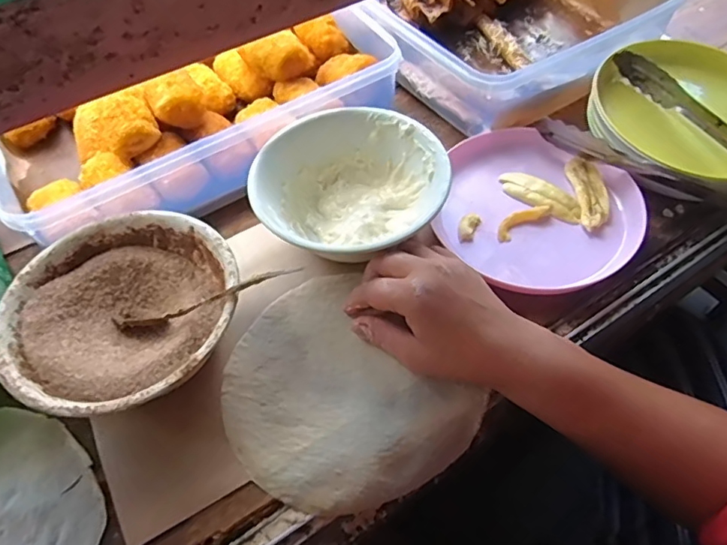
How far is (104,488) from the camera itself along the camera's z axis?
352 millimetres

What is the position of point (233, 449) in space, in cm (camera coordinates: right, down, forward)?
(-8.6, 11.8, 36.1)

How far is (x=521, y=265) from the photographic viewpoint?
1.431 ft

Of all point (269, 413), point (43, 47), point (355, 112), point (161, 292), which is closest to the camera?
point (43, 47)

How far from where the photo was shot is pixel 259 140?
50.2 cm

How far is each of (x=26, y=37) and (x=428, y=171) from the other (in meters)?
0.362

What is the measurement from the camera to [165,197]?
0.478 m

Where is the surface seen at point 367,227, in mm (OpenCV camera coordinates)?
(4, -38, 456)

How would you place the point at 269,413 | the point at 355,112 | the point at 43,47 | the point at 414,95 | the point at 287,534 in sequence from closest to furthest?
the point at 43,47
the point at 287,534
the point at 269,413
the point at 355,112
the point at 414,95

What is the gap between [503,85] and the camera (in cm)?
45.3

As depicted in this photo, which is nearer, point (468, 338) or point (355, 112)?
point (468, 338)

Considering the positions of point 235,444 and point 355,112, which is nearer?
point 235,444

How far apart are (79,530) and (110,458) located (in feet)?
0.144

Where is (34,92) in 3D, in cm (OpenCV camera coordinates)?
(-6.1, -3.4, 10.3)

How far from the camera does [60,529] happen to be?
0.340 metres

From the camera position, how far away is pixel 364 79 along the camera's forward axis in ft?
1.640

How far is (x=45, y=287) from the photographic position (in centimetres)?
39.2

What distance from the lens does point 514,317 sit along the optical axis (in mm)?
369

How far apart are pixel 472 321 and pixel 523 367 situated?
4.5 cm

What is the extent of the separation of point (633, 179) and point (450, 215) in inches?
6.36

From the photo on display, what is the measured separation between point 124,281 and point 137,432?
115 millimetres

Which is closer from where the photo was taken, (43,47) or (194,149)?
(43,47)

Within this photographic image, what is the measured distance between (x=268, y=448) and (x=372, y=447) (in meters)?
0.070
